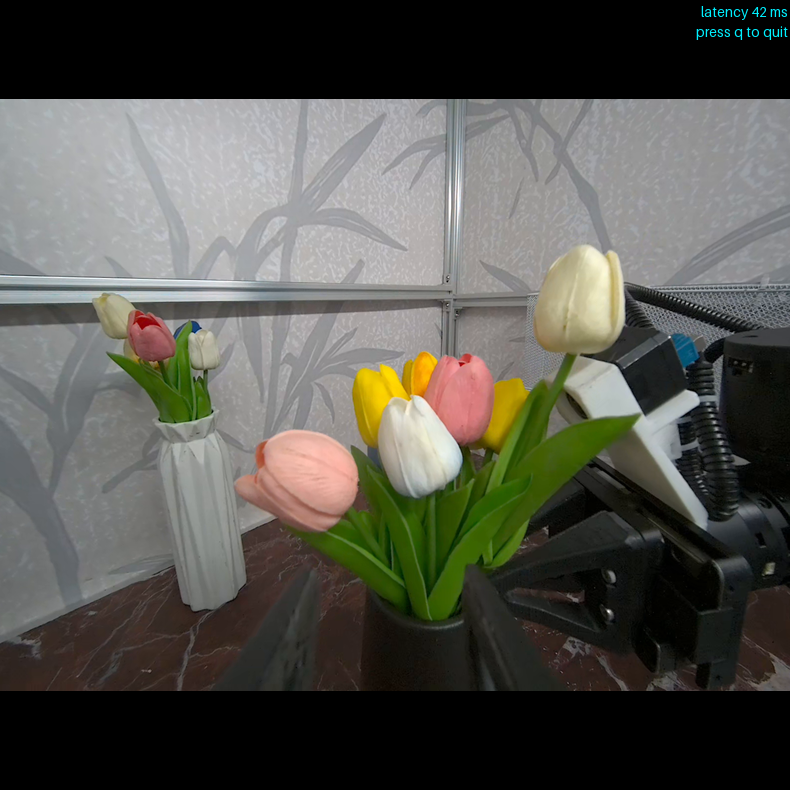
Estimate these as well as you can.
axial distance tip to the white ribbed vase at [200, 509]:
24.4cm.
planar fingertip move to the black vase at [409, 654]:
1.2cm right, 10.2cm down.
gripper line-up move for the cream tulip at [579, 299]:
7.6cm right, 6.0cm up.
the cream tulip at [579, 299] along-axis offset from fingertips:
6.9cm.
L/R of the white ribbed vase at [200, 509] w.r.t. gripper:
Left.
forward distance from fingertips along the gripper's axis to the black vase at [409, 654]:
3.6cm.
